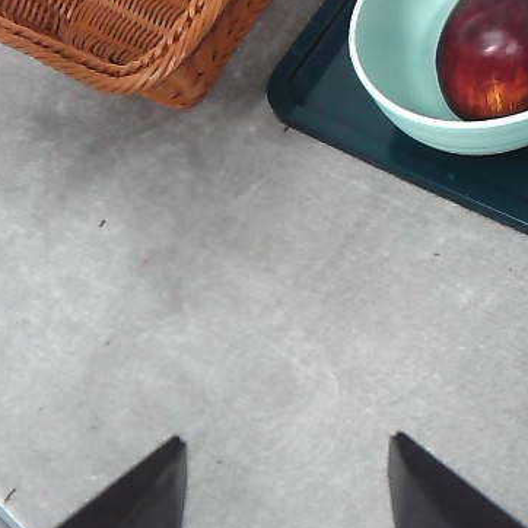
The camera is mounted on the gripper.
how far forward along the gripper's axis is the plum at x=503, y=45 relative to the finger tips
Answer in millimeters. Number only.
198

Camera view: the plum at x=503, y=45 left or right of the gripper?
right

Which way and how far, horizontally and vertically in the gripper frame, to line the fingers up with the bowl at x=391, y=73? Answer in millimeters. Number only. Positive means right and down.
[52, -58]

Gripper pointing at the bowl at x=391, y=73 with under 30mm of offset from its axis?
No

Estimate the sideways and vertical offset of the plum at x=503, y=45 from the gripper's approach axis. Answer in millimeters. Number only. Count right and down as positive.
[93, -71]

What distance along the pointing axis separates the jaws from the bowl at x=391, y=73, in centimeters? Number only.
23.9

